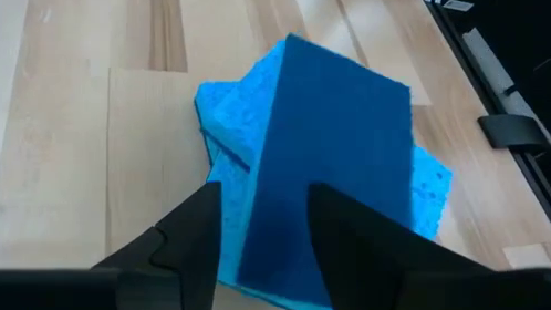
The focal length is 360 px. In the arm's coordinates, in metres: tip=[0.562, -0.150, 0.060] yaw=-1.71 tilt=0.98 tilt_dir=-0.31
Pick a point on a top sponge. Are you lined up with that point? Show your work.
Top sponge: at (334, 134)
Spot straight below the gripper: (264, 203)
Offset right in the picture ~ 0.028 m
Offset up in the picture ~ 0.029 m
Picture right, in the arm's axes = (cos(yaw), sin(yaw)) = (cos(-1.71), sin(-1.71)) = (-0.139, -0.990)
Picture up, in the arm's axes = (-sin(yaw), cos(yaw)) = (0.990, -0.139)
Move = offset right * picture right + offset up * picture up = 0.028 * (-0.139, -0.990) + 0.029 * (0.990, -0.139) = (0.025, -0.032) m
New position = tip + move = (0.562, -0.150) + (0.025, -0.032) = (0.587, -0.182) m
Distance to move = sqrt(0.025**2 + (-0.032)**2) = 0.041 m
Lined up (within 0.02 m)? 0.041 >= 0.02, so no
